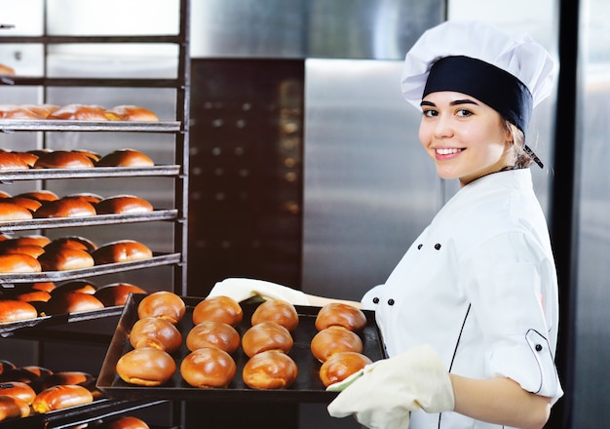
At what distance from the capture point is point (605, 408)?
9.94ft

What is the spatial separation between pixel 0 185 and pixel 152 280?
883mm

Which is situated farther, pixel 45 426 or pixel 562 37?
pixel 562 37

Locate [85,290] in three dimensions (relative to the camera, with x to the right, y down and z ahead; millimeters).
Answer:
(-770, 265, 2594)

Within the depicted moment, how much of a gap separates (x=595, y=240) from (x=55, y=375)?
2.23 m

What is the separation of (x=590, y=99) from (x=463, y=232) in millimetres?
1930

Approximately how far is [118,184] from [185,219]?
4.33ft

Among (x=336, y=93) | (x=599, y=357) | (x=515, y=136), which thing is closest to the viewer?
(x=515, y=136)

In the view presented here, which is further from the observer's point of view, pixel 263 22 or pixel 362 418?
pixel 263 22

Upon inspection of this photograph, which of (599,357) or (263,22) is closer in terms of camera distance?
(599,357)

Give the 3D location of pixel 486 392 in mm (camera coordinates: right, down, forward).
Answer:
(346, 338, 1408)

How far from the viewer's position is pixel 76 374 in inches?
96.9

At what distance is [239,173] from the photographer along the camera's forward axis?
3930 mm

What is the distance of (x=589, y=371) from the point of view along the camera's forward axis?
3238 mm

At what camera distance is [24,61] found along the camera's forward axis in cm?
381

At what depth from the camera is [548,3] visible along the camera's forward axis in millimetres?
3570

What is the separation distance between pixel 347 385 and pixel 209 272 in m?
2.56

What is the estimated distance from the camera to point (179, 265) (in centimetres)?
269

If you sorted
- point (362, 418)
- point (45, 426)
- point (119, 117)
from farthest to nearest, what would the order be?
1. point (119, 117)
2. point (45, 426)
3. point (362, 418)

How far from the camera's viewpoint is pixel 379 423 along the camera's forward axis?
1426 millimetres

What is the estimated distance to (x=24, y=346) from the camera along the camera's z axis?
3.81 metres

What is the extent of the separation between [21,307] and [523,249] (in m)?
1.55

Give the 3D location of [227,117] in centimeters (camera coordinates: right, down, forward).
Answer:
(-41, -51, 390)
